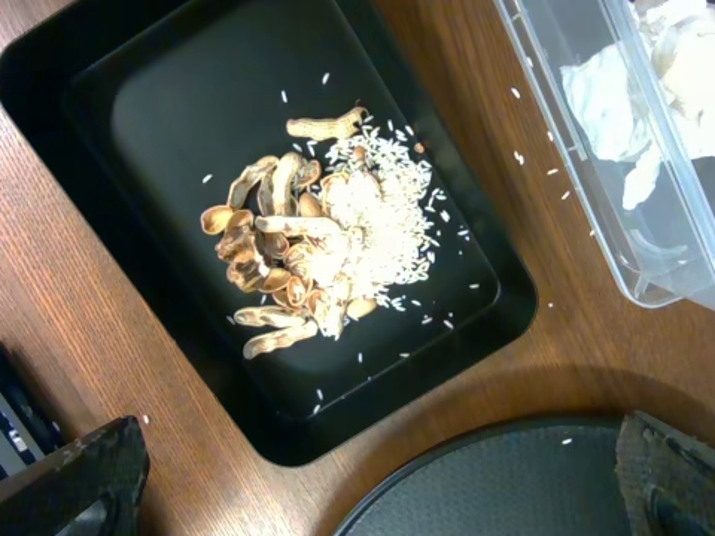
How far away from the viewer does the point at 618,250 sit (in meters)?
0.306

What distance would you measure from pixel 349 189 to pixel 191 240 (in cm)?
10.3

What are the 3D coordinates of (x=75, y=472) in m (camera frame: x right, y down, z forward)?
(-0.043, 0.032, 0.076)

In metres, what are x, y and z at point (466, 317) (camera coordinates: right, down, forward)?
(0.072, 0.033, 0.314)

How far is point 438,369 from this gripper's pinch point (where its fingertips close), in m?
0.214

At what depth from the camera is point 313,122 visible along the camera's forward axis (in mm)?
294

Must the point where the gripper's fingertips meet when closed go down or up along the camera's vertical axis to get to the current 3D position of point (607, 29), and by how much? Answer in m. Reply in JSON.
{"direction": "up", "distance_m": 0.145}

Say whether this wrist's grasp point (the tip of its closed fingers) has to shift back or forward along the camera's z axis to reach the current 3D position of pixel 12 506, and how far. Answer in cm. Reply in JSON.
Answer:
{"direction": "back", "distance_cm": 3.0}

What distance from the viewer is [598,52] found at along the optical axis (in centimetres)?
23.8

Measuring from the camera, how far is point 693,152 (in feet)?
0.906

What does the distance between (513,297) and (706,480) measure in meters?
0.237

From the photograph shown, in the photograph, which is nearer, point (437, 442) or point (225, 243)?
point (225, 243)

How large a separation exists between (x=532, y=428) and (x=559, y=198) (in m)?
0.154

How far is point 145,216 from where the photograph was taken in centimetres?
30.4

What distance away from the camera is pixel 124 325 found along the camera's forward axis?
1.030ft

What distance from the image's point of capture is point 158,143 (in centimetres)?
29.8

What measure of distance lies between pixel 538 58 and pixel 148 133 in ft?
0.787

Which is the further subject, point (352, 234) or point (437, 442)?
point (437, 442)

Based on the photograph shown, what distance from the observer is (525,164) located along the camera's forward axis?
300 mm

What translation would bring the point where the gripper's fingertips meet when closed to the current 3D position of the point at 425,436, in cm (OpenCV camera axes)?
(4.2, 8.1, 23.1)

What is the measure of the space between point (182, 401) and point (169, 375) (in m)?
0.019

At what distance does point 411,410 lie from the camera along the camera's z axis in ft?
1.061

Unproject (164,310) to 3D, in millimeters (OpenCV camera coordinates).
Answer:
(-111, 25, 287)

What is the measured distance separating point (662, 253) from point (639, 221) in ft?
0.079

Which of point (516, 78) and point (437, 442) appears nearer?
point (516, 78)
